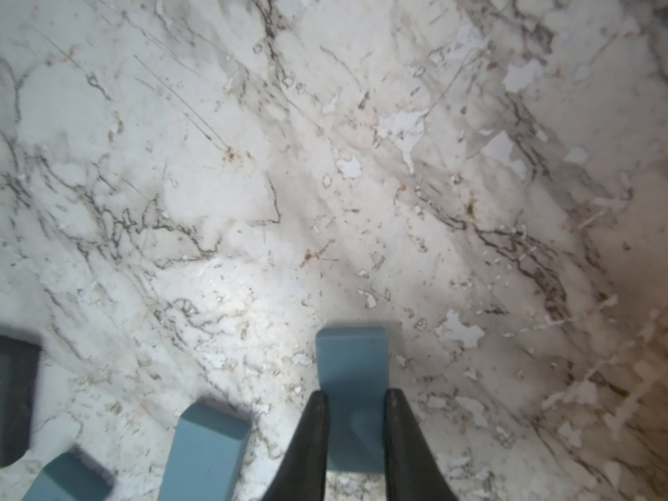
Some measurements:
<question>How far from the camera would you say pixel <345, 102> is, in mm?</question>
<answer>Approximately 98 millimetres.</answer>
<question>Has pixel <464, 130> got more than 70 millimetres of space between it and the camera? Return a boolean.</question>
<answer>True</answer>
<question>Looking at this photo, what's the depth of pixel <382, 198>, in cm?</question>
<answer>Approximately 9.8 centimetres.</answer>
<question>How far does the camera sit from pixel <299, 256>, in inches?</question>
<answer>Approximately 4.1 inches.</answer>
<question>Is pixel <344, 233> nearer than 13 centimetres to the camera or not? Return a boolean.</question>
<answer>True</answer>
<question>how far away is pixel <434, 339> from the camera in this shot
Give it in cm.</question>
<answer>Approximately 10.0 centimetres.</answer>
